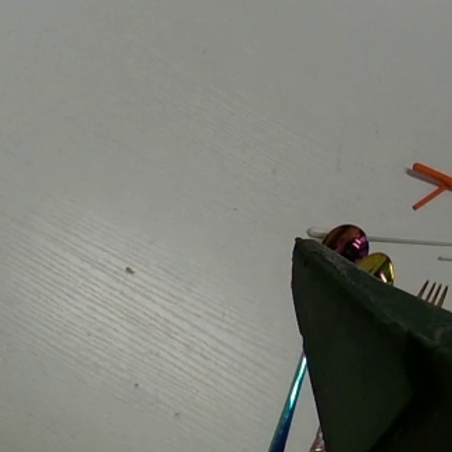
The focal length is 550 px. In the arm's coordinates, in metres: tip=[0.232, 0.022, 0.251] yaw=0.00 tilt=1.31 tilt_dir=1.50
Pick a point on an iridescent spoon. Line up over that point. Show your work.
Iridescent spoon: pixel (345, 239)
Going straight down, the gripper lands at: (50, 356)
Error right in the image ≈ 0.217 m
Error up in the image ≈ 0.092 m
Image right, in the arm's axes = (cos(yaw), sin(yaw)) = (cos(0.00), sin(0.00)) = (1.000, 0.000)
Image up, in the arm's axes = (-sin(yaw), cos(yaw)) = (0.000, 1.000)
Move = error right × image right + error up × image up = 0.217 × (1.000, 0.000) + 0.092 × (0.000, 1.000) = (0.217, 0.092) m
New position = tip + move = (0.232, 0.022) + (0.217, 0.092) = (0.449, 0.114) m
Length of the move = √(0.217² + 0.092²) = 0.236 m
Lined up before moving (within 0.02 m)? 0.236 ≥ 0.02, so no
